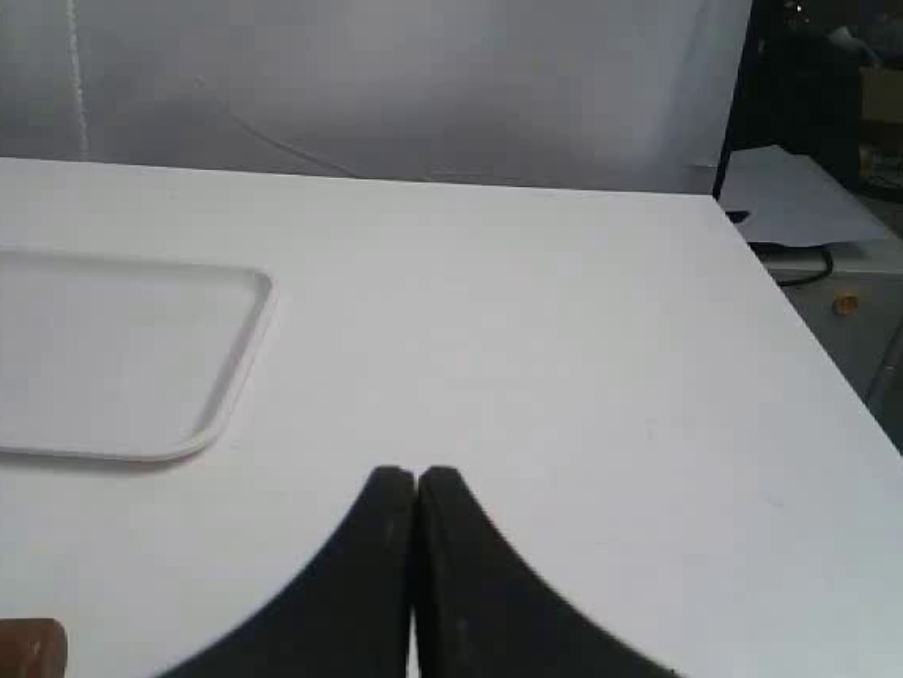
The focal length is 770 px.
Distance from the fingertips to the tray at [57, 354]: 15.5 inches.
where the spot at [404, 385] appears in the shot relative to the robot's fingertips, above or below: Above.
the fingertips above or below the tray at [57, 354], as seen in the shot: Below.
